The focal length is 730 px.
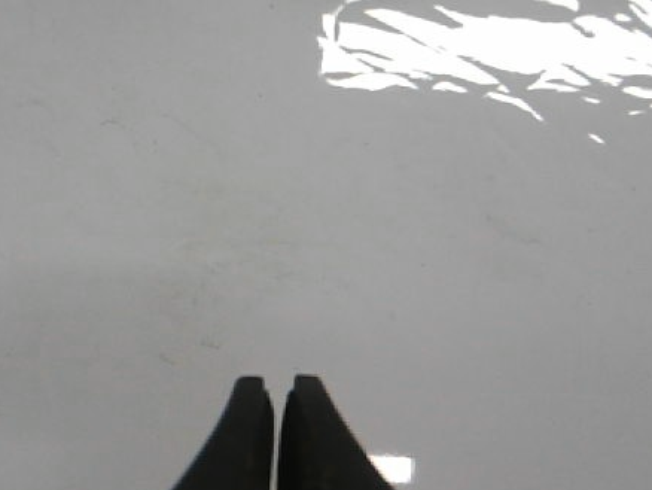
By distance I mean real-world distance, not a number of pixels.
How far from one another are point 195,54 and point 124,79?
2.2cm

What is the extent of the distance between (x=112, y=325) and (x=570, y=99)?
14.2 cm

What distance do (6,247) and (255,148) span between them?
0.073 metres

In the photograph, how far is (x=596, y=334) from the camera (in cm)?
20.2

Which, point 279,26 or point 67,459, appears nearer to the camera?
point 67,459

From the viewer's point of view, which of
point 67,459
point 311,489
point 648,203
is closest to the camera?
point 311,489

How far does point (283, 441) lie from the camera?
9.8 centimetres

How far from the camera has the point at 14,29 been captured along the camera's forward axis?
0.203m

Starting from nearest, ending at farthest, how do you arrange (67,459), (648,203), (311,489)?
(311,489) → (67,459) → (648,203)

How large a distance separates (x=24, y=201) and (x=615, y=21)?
176 mm

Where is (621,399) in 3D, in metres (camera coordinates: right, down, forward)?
(0.076, 0.040, 0.199)

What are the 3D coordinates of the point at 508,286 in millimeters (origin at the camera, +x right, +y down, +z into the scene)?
(49, 11, 202)

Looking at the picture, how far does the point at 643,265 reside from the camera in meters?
0.206

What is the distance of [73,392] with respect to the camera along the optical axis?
0.621 ft

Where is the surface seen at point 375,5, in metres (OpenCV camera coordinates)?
(0.014, -0.070, 0.214)

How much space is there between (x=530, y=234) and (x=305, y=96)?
73 mm

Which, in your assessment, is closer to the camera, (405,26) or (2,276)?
(2,276)

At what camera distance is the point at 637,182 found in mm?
210

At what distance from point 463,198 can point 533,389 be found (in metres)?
0.053

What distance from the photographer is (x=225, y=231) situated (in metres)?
0.200

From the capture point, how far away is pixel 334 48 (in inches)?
8.30

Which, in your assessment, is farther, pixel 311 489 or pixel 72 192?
pixel 72 192

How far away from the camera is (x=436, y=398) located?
19.6 centimetres
